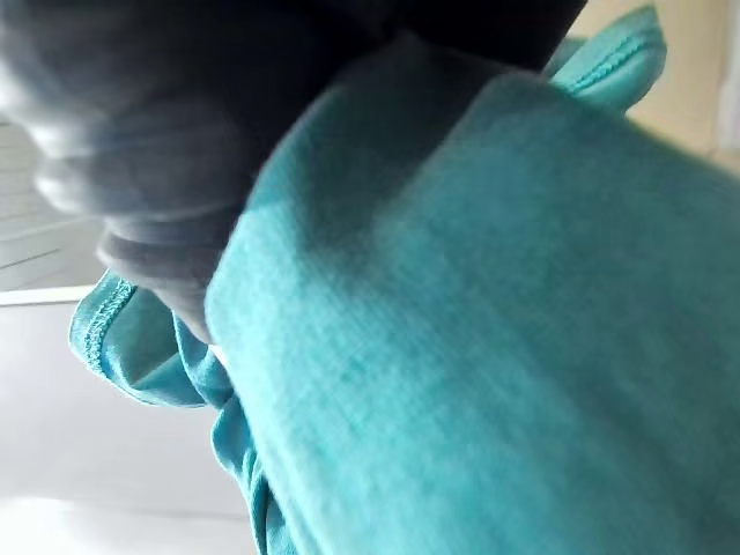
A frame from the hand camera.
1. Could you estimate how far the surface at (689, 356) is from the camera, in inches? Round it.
Somewhere near 2 in.
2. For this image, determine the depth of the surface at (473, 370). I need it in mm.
The surface at (473, 370) sits about 49 mm away.
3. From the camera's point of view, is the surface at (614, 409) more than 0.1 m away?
no
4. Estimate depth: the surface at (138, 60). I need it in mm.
I'd say 34 mm.
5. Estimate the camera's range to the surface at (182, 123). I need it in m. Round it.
The camera is 0.05 m from the surface at (182, 123).
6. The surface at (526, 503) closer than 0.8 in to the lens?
no
